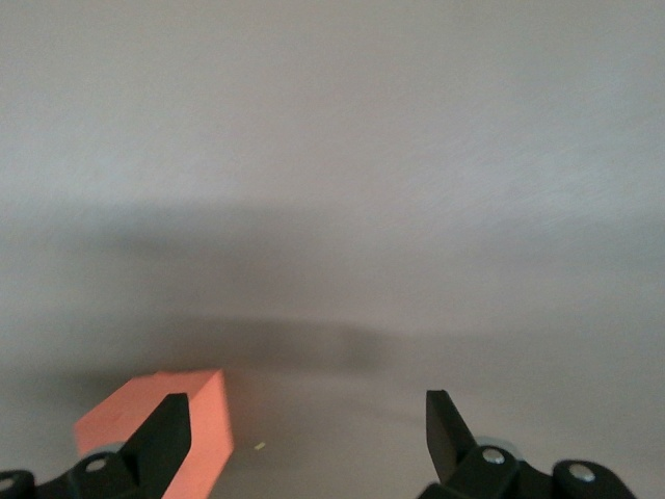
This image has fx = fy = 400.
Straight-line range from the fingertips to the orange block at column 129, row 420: 0.122 m.
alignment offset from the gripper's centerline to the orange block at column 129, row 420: Left by 0.102 m, down by 0.040 m.
